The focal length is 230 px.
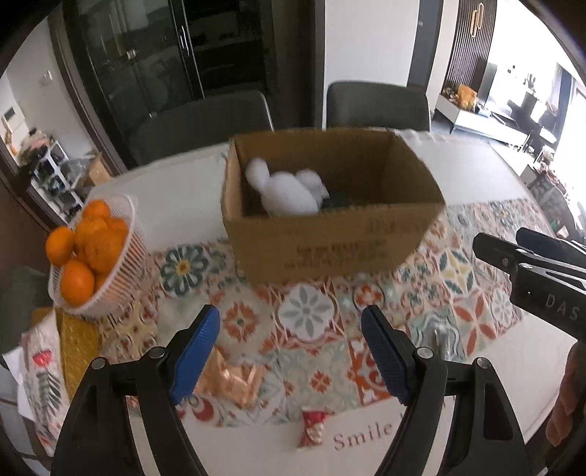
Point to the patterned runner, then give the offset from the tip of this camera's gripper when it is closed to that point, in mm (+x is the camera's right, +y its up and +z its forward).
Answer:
(311,348), offset (28, -96, 146)

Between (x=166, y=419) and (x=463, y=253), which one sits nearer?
(x=166, y=419)

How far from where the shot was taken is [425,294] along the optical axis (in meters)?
0.30

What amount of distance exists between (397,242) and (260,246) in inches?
6.26

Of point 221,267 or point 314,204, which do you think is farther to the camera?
point 221,267

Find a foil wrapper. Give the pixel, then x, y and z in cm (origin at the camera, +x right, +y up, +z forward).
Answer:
(234, 380), at (-6.7, -15.8, 23.0)

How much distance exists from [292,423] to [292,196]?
11.43 inches

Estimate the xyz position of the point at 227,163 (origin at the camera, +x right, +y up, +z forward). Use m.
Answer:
(-0.070, 0.097, 0.234)

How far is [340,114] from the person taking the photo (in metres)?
0.54

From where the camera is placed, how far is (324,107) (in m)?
1.22

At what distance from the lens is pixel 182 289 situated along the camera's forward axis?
0.32 metres

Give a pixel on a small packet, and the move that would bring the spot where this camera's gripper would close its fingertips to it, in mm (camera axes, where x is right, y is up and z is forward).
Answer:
[311,426], offset (26, -179, 77)

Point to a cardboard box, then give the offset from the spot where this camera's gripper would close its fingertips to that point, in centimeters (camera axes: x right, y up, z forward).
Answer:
(329, 227), offset (3.7, 5.5, 7.8)

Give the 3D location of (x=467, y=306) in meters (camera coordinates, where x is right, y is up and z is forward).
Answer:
(0.300, -0.097, 0.284)

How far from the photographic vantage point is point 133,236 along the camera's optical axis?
311 millimetres

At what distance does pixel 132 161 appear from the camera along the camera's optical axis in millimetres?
1322

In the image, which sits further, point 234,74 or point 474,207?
point 234,74

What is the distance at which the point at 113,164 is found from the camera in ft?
3.89

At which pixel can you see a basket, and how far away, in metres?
(110, 285), 0.261 metres

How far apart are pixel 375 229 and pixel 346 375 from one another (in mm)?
189

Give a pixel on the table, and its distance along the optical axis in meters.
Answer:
[175,190], 0.440 meters

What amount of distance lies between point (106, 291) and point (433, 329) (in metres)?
0.50

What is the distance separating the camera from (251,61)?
7.004 ft
